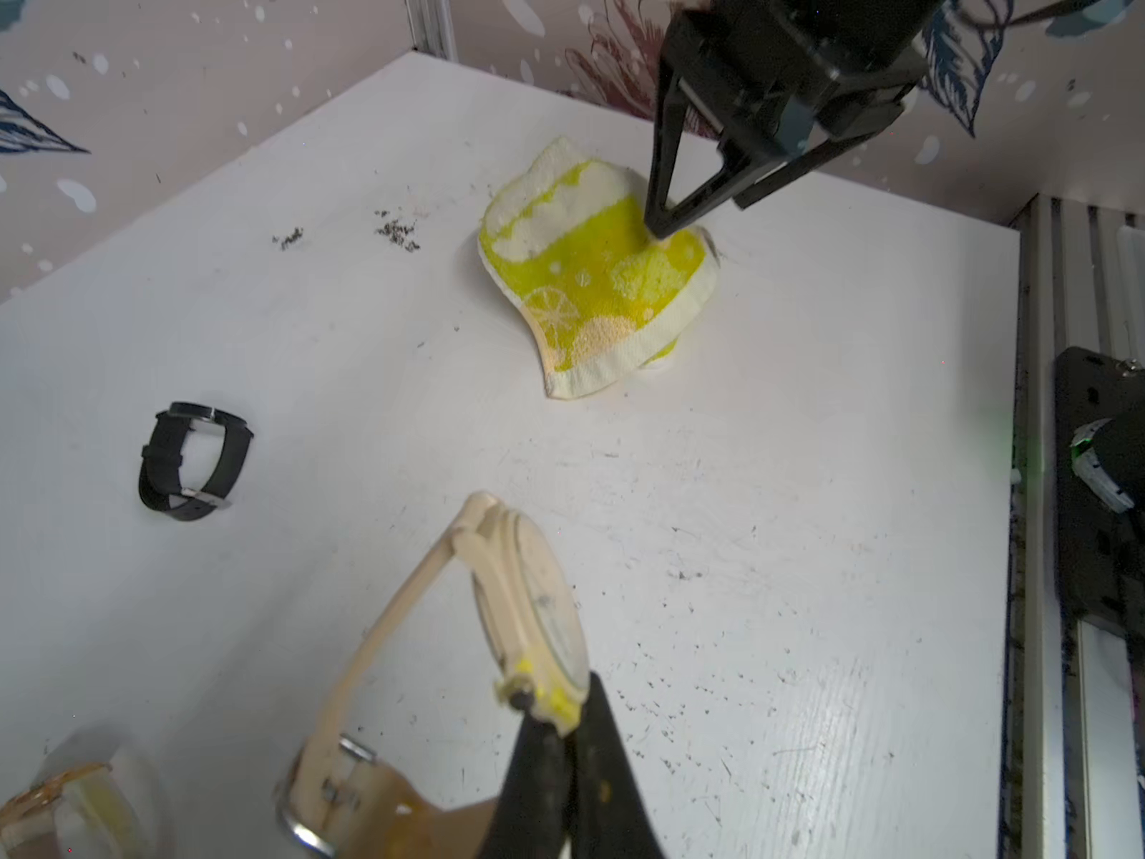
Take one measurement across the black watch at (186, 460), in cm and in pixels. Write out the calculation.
Actual size ≈ 5.5 cm
Edge pixels: (145, 446), (237, 478)
Size in the image = sqrt((237 - 145)^2 + (478 - 446)^2) = 97 px
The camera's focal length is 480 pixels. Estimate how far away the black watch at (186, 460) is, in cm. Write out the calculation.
Depth = focal length * actual size / size in the image = 480 * 5.5 / 97 = 27.2 cm
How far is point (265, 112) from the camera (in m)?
0.53
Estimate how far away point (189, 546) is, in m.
0.28
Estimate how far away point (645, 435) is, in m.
0.32
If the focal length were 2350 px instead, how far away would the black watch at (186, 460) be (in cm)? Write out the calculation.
Depth = focal length * actual size / size in the image = 2350 * 5.5 / 97 = 133.2 cm
